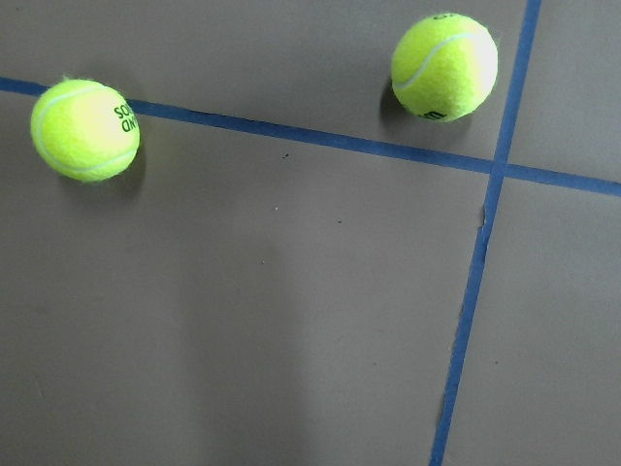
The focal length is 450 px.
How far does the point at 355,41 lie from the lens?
333 millimetres

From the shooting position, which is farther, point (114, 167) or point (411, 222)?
point (411, 222)

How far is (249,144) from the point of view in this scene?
34.3 centimetres

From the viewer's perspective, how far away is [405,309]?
34.8 centimetres

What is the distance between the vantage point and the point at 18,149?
0.353 meters

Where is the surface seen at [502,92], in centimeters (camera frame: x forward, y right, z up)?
(33.0, 14.0, 10.2)

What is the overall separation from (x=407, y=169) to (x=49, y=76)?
11.23 inches

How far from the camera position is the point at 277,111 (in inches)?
13.40

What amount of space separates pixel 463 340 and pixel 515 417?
0.246ft

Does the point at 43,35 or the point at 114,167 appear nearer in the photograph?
the point at 114,167

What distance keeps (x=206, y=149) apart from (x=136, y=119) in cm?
5.8

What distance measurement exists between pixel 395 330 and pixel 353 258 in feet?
0.213

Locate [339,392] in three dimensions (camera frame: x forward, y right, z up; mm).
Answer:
(356, 22, -128)

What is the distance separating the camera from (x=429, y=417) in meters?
0.354

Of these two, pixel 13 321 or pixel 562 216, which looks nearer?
pixel 562 216

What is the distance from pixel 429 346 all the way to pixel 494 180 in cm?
13.6

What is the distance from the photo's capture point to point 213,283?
0.354m

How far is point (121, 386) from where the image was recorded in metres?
0.365

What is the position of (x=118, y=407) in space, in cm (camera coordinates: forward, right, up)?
(36.6, -15.8, -14.4)

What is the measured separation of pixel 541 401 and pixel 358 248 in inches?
7.34

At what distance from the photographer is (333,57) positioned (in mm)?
335

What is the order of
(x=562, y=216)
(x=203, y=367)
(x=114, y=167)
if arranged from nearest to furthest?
(x=114, y=167) → (x=562, y=216) → (x=203, y=367)

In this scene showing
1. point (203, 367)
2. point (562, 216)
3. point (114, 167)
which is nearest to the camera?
point (114, 167)
